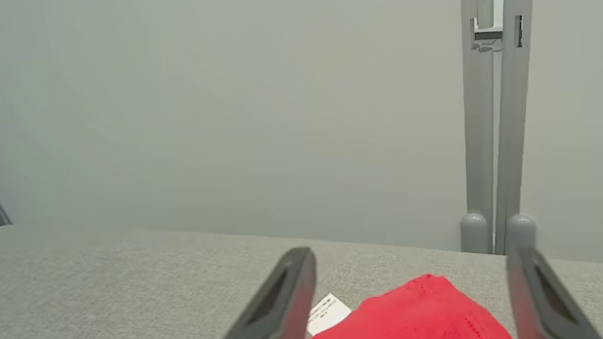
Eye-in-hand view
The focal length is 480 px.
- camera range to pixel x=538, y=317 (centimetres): 7.8
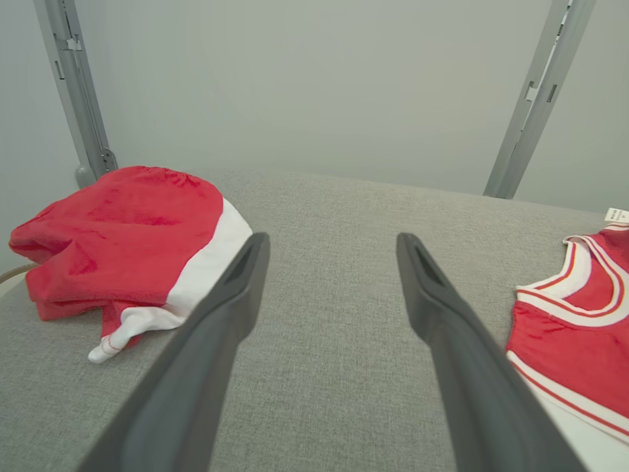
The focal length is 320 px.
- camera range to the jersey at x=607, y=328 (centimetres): 23.9
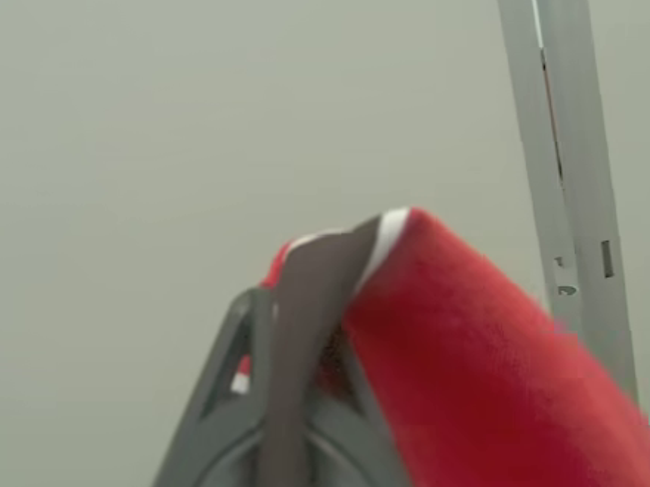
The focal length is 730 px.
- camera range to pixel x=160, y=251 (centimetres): 56.6
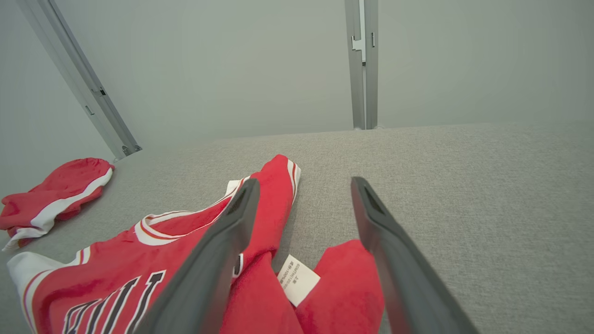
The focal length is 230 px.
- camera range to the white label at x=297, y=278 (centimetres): 17.0
